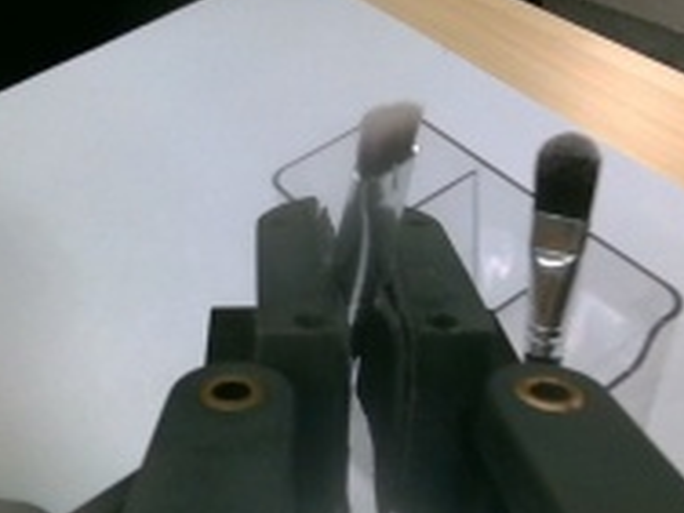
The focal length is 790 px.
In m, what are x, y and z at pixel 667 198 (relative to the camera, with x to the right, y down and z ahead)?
(0.154, -0.028, 0.389)

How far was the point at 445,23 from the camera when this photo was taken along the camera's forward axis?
561mm

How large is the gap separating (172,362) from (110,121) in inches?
7.99

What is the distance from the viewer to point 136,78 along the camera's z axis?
52.3 cm

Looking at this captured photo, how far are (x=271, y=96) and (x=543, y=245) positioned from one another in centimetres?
28.0

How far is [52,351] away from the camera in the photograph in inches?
14.54

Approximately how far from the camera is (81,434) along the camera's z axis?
335 millimetres

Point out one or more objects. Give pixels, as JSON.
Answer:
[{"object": "makeup brush", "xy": [387, 147]}]

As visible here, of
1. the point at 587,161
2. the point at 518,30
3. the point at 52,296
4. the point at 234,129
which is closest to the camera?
the point at 587,161

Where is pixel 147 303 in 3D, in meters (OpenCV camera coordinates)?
(-0.096, 0.023, 0.383)

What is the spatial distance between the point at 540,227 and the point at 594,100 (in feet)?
0.865

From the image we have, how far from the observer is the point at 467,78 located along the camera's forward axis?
1.555ft

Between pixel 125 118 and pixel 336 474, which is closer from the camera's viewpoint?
pixel 336 474

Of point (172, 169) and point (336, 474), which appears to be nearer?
point (336, 474)

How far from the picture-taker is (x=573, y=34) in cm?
53.1

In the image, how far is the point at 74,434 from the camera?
33.5 centimetres

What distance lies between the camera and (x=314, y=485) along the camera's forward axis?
0.082 m

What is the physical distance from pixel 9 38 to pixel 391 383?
3.096 feet
